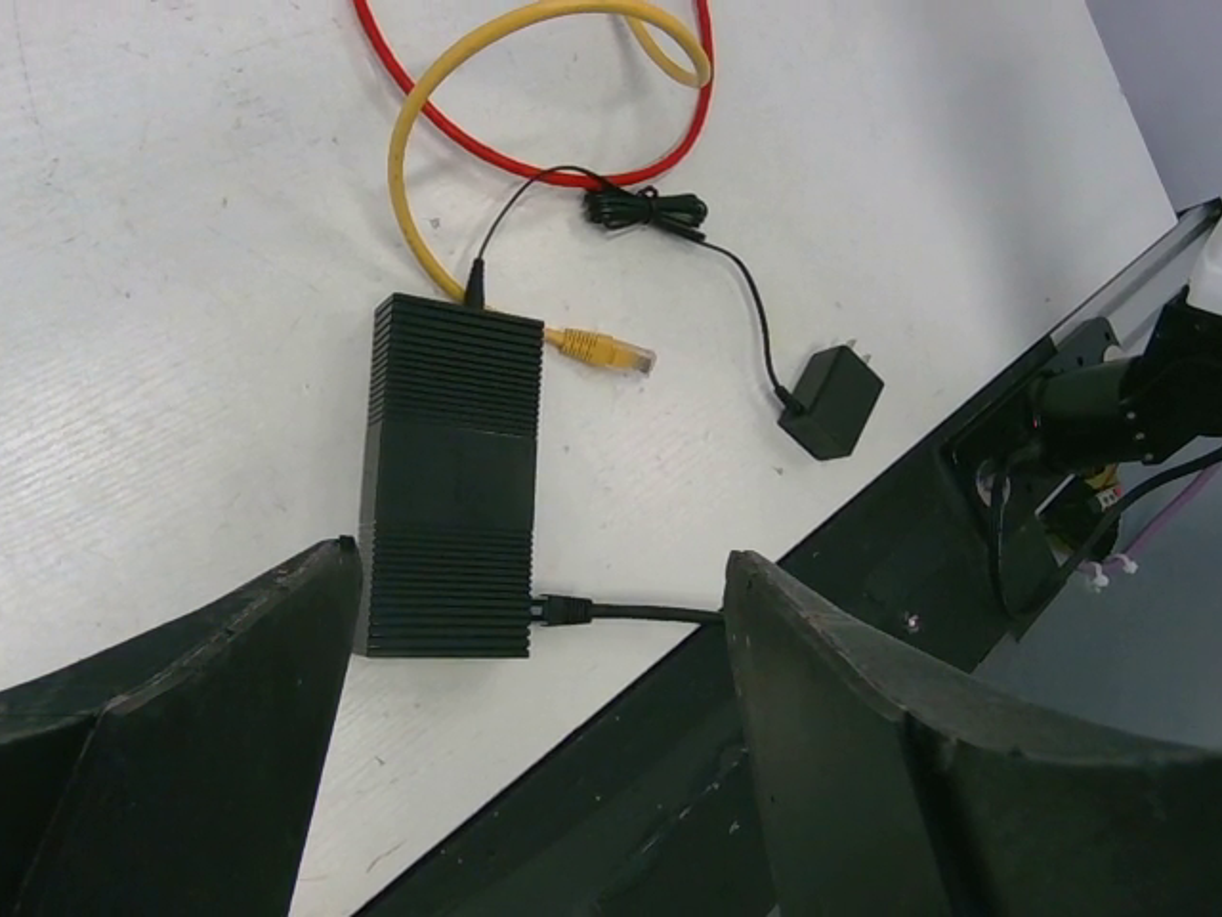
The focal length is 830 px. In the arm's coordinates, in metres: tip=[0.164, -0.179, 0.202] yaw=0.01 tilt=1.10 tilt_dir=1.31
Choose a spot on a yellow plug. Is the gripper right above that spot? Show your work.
Yellow plug: pixel (596, 348)
Spot straight below the gripper: (322, 575)
Error right in the image ≈ 0.114 m
Error up in the image ≈ 0.103 m
Image right, in the arm's axes = (cos(yaw), sin(yaw)) = (cos(0.01), sin(0.01)) = (1.000, 0.010)
Image up, in the arm's axes = (-sin(yaw), cos(yaw)) = (-0.010, 1.000)
Move = error right × image right + error up × image up = 0.114 × (1.000, 0.010) + 0.103 × (-0.010, 1.000) = (0.113, 0.104) m
Goal = tip + move = (0.164, -0.179) + (0.113, 0.104) = (0.277, -0.075) m
Distance to move = √(0.113² + 0.104²) = 0.154 m
Lined up (within 0.02 m)? 0.154 ≥ 0.02, so no
